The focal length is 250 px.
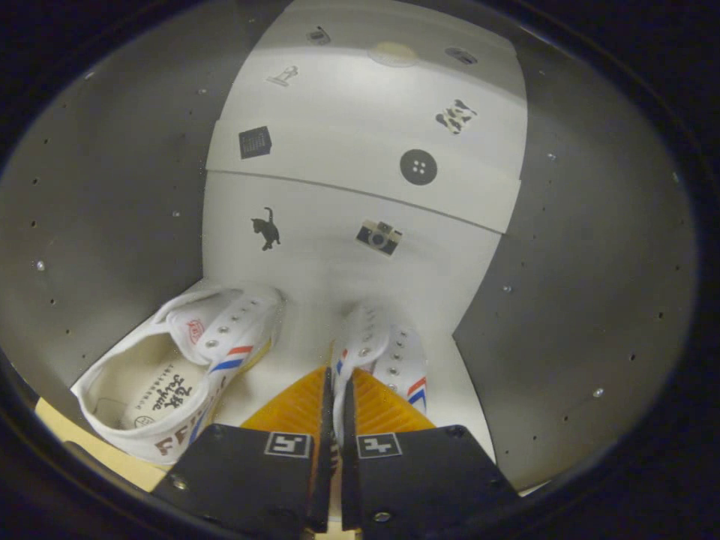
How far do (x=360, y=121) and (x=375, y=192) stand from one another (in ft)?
0.284

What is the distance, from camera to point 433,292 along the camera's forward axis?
0.857ft

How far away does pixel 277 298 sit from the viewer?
23.8 centimetres

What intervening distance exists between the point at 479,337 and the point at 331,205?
0.218 meters

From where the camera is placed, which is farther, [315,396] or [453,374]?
[453,374]

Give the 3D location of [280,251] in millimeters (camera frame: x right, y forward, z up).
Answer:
(-84, 252, 23)

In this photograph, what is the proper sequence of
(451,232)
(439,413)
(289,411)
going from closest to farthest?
(289,411) → (439,413) → (451,232)

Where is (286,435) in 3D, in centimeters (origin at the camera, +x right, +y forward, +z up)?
(-2.4, 6.5, -6.7)

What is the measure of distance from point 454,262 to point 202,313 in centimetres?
23.9

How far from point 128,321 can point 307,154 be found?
25.5 centimetres

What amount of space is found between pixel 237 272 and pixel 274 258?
0.056m

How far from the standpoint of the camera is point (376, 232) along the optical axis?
23.9cm

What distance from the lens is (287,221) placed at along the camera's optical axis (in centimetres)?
23.9

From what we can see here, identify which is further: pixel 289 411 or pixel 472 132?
pixel 472 132

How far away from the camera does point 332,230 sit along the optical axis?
241 millimetres

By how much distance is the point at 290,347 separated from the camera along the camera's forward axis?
21.1cm

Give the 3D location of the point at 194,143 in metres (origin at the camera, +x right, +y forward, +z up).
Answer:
(-0.165, 0.178, 0.154)

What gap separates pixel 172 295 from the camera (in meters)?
0.216

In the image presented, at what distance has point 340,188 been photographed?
8.86 inches

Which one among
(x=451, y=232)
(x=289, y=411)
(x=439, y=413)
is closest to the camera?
(x=289, y=411)

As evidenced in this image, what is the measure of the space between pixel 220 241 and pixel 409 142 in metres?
0.240

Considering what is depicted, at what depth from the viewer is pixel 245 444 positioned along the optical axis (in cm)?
5.5

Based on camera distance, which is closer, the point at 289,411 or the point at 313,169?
the point at 289,411
